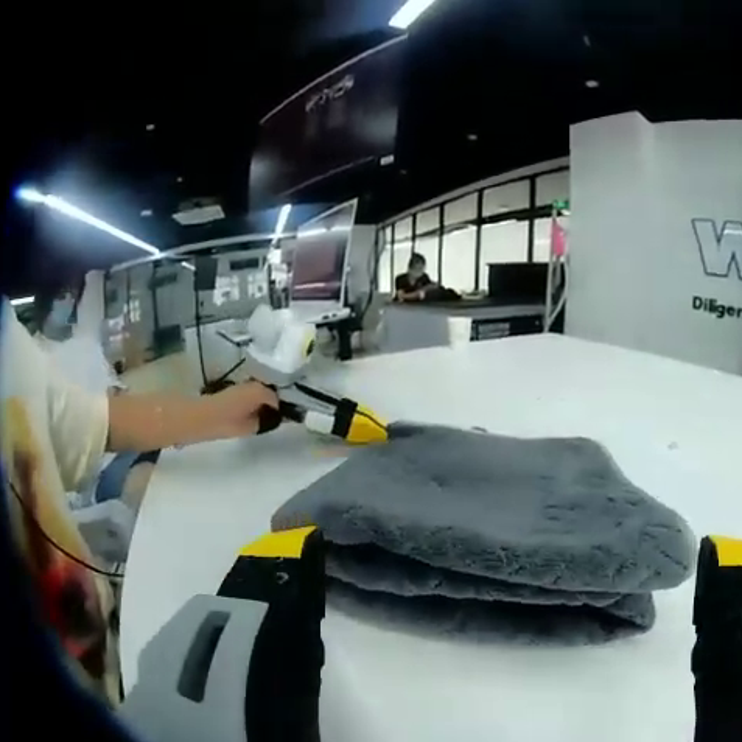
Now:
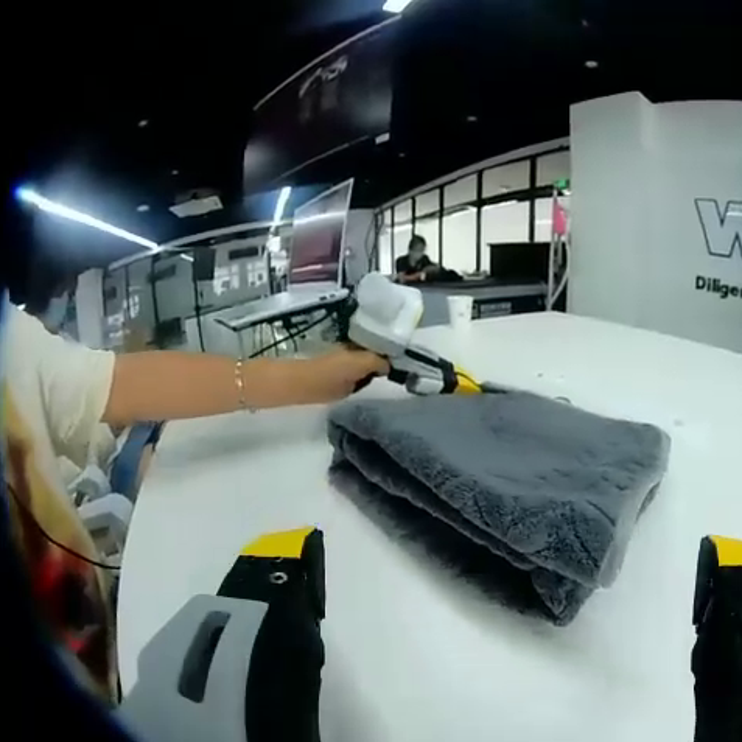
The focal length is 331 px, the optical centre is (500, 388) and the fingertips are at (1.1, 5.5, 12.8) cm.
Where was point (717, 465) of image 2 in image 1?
[710, 488]
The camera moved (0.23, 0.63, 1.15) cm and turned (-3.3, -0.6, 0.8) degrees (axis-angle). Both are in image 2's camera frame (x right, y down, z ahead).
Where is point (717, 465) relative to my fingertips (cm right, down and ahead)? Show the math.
Match in image 1: (710, 488)
Lens distortion: too large to triangulate
Depth by eye ≈ 27.9 cm
Right of the camera ≈ 22.3 cm
Down from the camera ≈ 7.9 cm
Offset = (right, down, depth) − fingertips = (22.3, 7.9, 27.9) − (1.1, 5.5, 12.8) = (21.2, 2.4, 15.1) cm
If I closed now, would that point be between the fingertips? no
